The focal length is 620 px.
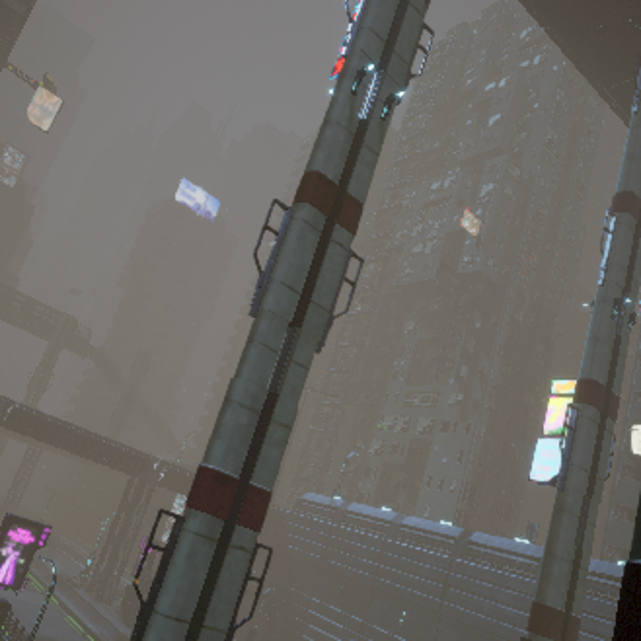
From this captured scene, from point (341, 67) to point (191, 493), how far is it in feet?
48.6

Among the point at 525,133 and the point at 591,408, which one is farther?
the point at 525,133

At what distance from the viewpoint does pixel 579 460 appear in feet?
85.1

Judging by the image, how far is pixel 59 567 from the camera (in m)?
55.1

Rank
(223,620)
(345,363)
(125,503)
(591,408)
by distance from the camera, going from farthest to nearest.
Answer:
(345,363) → (125,503) → (591,408) → (223,620)

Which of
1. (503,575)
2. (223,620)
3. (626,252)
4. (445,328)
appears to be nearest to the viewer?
(223,620)

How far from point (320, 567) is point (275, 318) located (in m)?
38.8

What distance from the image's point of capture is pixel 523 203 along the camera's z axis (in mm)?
73741

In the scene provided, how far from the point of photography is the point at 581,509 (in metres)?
25.9

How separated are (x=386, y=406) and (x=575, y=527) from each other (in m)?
48.9

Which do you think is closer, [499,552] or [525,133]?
[499,552]

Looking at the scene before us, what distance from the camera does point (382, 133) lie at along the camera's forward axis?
802 inches

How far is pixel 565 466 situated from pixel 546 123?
60331 mm

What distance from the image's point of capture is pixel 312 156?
61.9ft

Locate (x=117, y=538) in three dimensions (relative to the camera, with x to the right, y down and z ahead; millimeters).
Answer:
(-17392, 18701, 50426)

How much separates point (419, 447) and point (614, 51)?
42744 millimetres

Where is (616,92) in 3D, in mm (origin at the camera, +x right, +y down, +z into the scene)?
(17787, -13930, 42473)

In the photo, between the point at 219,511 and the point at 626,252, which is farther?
the point at 626,252

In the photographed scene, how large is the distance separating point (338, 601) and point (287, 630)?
5.64 m

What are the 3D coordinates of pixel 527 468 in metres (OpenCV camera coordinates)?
(21.88, 16.41, 71.82)

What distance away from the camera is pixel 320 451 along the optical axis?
3013 inches

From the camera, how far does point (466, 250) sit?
2841 inches

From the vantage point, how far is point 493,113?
270ft
